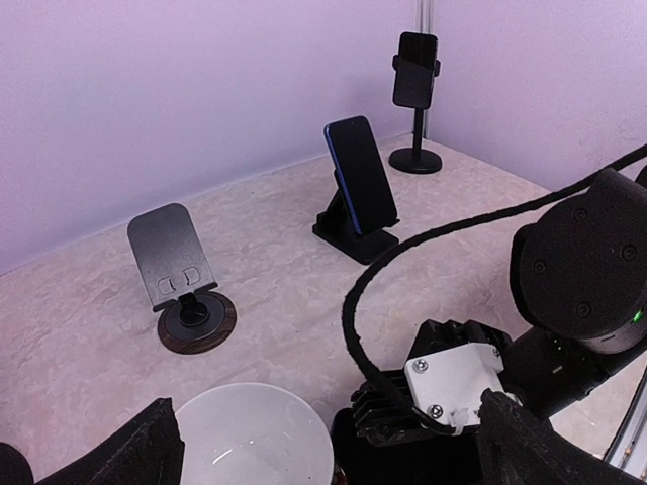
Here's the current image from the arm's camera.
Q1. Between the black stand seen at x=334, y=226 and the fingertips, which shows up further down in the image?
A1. the fingertips

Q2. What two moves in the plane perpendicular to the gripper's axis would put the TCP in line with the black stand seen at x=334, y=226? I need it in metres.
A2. 0.015 metres right / 0.118 metres down

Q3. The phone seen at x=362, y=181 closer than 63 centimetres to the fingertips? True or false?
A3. true

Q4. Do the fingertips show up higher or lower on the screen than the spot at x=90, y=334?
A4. lower

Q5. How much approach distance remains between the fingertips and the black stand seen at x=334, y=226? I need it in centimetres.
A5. 41.2 centimetres

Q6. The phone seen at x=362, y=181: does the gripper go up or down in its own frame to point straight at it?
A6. down

